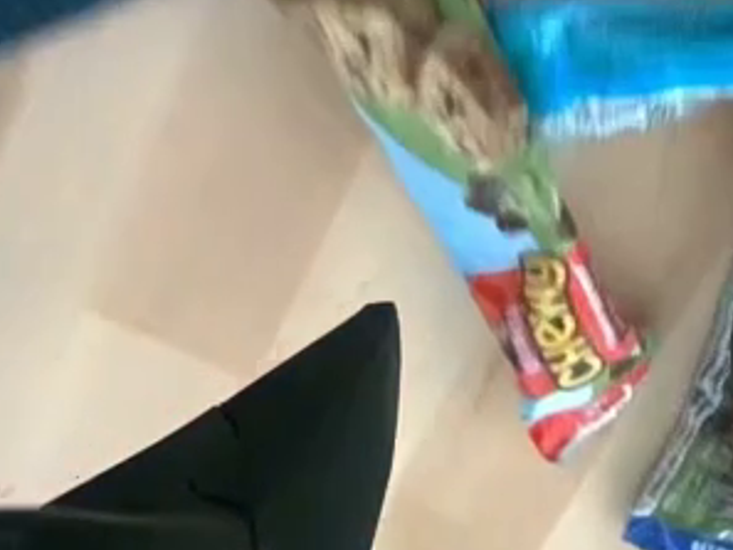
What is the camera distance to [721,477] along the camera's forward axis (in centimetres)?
18.6

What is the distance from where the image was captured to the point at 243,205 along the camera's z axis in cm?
19.0

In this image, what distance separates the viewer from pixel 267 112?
0.18 metres

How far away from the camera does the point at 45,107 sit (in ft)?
0.61

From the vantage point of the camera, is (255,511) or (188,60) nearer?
(255,511)

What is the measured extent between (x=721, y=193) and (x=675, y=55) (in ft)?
0.15

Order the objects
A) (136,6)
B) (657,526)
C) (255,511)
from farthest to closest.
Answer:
(657,526) > (136,6) > (255,511)

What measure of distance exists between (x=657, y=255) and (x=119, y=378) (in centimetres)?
13.2

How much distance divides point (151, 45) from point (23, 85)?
0.03m

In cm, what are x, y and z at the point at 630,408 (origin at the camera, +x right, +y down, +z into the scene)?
(6.7, 3.4, 20.0)

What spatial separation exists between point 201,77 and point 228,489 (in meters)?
0.13

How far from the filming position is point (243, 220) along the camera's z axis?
19.1cm

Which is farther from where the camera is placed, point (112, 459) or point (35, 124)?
point (112, 459)

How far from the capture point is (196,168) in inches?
7.38

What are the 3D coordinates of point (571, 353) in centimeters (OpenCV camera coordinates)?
(4.5, 1.7, 17.4)

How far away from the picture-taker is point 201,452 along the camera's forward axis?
0.07 metres

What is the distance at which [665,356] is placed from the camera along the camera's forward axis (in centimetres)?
19.4

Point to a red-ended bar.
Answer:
[467,139]
